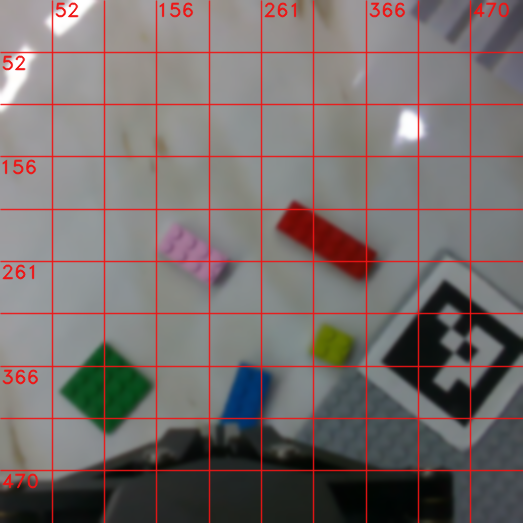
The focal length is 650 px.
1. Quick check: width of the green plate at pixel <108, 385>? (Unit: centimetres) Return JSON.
{"estimate_cm": 3.2}
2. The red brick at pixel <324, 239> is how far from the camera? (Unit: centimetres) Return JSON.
{"estimate_cm": 31.4}
